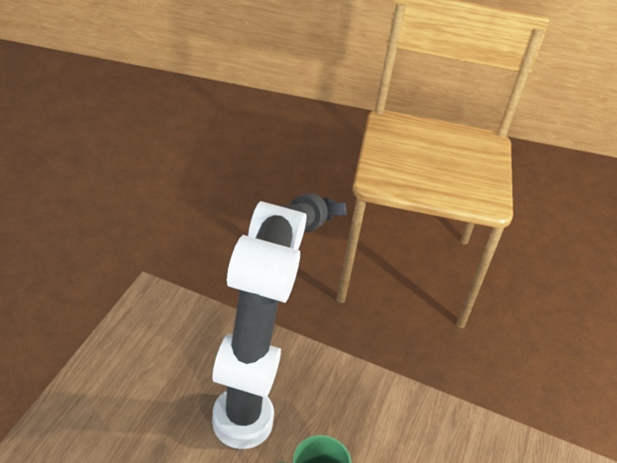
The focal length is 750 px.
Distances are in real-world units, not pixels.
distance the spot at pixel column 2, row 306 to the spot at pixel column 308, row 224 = 1.30 m
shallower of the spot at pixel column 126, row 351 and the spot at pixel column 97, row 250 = The spot at pixel column 126, row 351
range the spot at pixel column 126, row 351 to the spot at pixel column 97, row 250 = 1.25 m
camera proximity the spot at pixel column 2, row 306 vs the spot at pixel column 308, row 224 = The spot at pixel column 308, row 224
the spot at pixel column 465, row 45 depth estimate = 2.10 m
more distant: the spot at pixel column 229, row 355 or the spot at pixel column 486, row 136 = The spot at pixel column 486, row 136
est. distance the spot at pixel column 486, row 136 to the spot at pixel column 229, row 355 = 1.49 m
